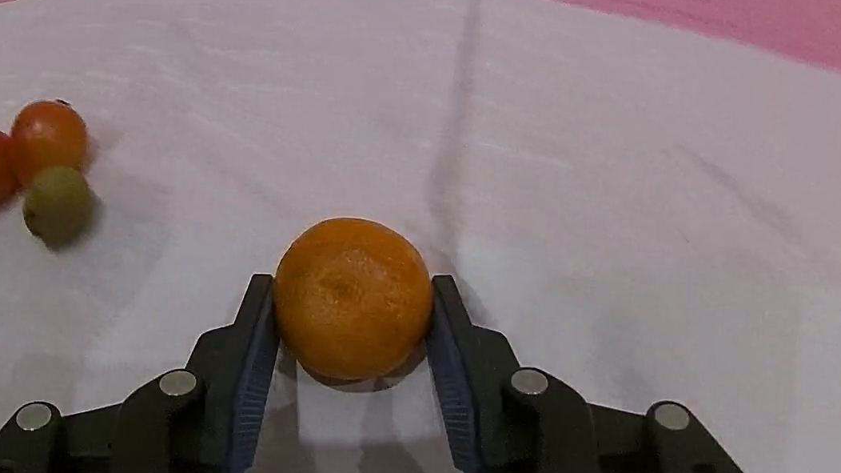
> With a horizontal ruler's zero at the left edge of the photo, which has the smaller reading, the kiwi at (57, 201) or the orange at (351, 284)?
the kiwi
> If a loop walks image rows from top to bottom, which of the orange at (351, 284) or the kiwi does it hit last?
the orange
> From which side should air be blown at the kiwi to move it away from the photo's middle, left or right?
right
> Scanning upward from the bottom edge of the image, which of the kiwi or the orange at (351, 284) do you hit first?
the orange
